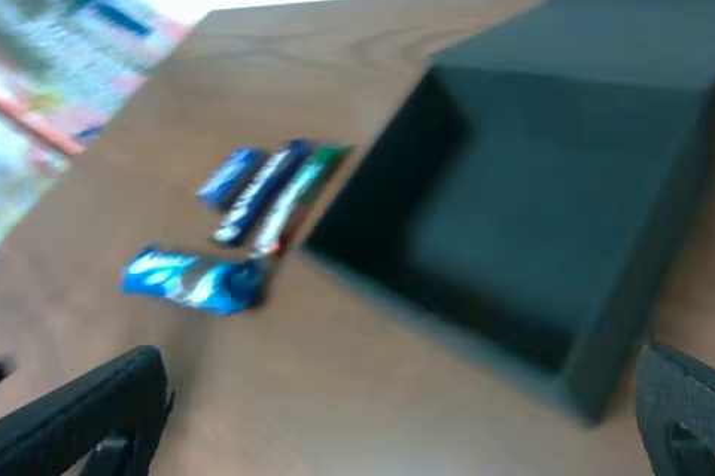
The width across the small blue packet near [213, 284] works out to 4.7 centimeters.
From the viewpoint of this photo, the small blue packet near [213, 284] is 40.5 centimeters away.
